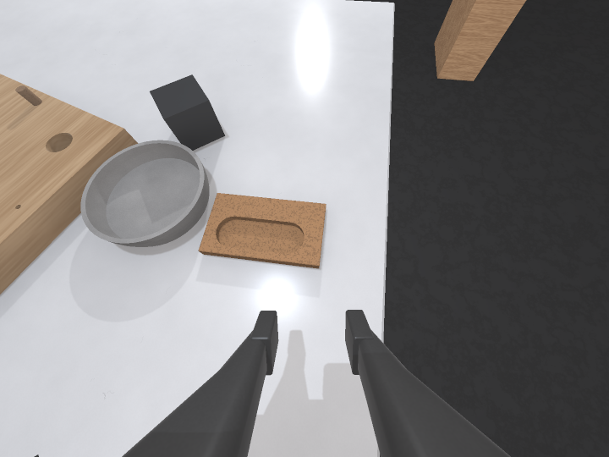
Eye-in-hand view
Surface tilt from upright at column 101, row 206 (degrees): 14
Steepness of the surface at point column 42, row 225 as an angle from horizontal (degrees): 90
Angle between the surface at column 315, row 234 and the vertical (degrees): 90
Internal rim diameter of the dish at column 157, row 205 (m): 0.09
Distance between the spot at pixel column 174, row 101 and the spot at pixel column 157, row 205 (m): 0.09
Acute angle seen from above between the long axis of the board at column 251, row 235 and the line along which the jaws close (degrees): 8
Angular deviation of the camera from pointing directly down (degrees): 23
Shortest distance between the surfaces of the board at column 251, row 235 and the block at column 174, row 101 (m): 0.07
